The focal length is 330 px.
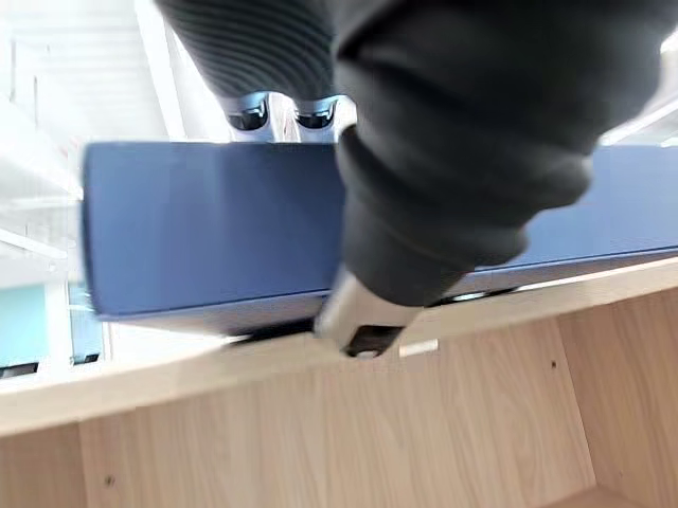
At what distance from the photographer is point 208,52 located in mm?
71

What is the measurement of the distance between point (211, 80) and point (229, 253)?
4.4cm

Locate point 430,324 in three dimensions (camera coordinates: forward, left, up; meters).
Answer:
(0.172, -0.044, -0.027)

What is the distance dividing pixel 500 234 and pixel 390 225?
0.069 feet

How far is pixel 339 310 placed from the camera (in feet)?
0.316

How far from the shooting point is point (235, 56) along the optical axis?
0.074m

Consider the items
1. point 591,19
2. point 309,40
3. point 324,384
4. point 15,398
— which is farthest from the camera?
point 324,384

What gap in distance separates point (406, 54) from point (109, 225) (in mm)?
80

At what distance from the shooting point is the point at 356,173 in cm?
6.1

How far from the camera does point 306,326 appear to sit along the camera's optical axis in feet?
0.544

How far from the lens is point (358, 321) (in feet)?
0.311

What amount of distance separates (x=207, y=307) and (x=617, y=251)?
14.9cm

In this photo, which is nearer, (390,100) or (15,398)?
(390,100)

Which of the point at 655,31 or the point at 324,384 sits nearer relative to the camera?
the point at 655,31

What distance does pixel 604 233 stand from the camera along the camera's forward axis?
12.8 cm

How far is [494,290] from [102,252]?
0.517ft

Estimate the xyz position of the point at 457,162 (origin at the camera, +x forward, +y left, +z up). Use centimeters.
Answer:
(5.3, -1.8, 1.8)

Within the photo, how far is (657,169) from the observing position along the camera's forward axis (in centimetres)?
13.9

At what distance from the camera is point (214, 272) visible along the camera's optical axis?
89mm

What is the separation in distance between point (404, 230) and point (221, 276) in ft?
0.173

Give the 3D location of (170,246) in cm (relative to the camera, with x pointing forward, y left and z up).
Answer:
(8.7, 4.6, 0.7)

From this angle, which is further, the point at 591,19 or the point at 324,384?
the point at 324,384

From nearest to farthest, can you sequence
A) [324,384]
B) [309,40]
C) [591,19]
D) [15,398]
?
[591,19] < [309,40] < [15,398] < [324,384]
